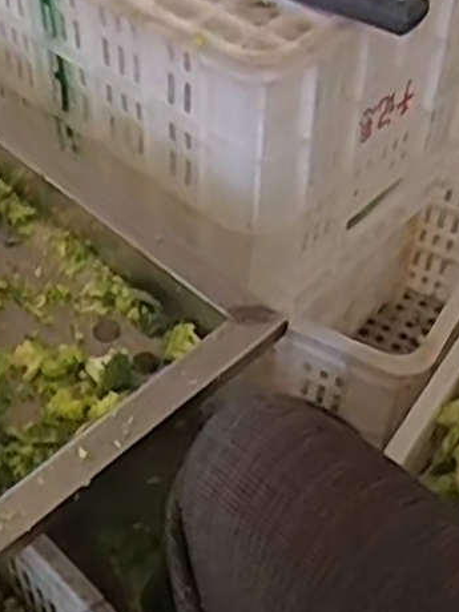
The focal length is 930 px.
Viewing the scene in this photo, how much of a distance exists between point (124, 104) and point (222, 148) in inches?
4.45

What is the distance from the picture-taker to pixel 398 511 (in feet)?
1.535

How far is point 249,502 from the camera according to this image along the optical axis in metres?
0.474

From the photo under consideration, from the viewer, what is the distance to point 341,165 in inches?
30.43

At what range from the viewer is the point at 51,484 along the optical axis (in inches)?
20.24

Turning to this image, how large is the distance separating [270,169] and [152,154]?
127 millimetres

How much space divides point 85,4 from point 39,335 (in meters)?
0.264

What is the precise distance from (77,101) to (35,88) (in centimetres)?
6.2

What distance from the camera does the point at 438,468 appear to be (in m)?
0.747

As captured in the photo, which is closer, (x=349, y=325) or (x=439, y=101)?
(x=439, y=101)

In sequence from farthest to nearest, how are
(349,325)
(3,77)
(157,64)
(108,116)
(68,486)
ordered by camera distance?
1. (349,325)
2. (3,77)
3. (108,116)
4. (157,64)
5. (68,486)

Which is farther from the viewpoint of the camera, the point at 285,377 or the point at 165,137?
the point at 285,377

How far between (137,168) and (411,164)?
0.839 feet

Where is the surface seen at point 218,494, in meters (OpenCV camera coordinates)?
(-0.006, 0.099, 0.486)

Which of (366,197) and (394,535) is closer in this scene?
(394,535)

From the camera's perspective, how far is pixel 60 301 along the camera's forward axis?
0.670 meters

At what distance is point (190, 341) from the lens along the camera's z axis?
0.625m

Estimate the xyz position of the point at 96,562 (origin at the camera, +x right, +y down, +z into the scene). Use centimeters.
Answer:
(-12.6, 24.2, 86.9)

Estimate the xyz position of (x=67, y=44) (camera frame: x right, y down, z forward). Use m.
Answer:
(-0.136, -0.219, 0.765)

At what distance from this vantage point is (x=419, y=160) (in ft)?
2.855

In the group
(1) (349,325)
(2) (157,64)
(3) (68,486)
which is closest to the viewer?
(3) (68,486)

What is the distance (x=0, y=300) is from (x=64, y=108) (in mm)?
230

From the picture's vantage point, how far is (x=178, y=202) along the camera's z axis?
769 millimetres
